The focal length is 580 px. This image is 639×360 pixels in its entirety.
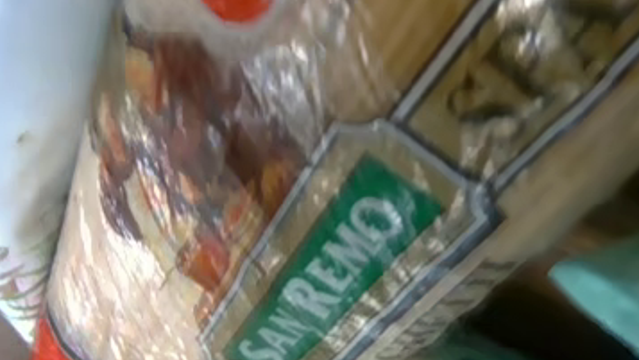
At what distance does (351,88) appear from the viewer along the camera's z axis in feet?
0.236

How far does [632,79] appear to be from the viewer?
5.7 cm

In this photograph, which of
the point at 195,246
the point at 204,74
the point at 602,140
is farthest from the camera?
the point at 195,246

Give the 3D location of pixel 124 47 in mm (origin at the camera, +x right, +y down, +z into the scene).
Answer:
(-32, -22, 98)

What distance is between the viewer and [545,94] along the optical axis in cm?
6.1

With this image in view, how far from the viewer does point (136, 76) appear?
0.321 ft

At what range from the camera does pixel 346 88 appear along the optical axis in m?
0.072

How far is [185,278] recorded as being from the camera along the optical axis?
0.377 ft

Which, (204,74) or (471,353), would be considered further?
(471,353)

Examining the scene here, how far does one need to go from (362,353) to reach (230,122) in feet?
0.162

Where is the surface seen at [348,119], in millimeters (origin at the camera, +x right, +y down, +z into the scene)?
(4, -8, 74)

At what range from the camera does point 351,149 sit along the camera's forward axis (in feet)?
0.251

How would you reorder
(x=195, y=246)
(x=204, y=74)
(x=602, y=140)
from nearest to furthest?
(x=602, y=140)
(x=204, y=74)
(x=195, y=246)

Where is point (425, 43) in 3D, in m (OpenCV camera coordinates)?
(0.012, -0.015, 0.064)

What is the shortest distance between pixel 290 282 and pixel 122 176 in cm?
3.9

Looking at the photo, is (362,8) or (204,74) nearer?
(362,8)

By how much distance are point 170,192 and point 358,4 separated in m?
0.053

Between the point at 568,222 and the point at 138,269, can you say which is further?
the point at 138,269

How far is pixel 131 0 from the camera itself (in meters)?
0.093

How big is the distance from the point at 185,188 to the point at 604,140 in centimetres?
6.7

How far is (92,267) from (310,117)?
0.085 m

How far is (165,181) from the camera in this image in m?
0.104

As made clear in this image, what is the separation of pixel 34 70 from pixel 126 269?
0.044 metres
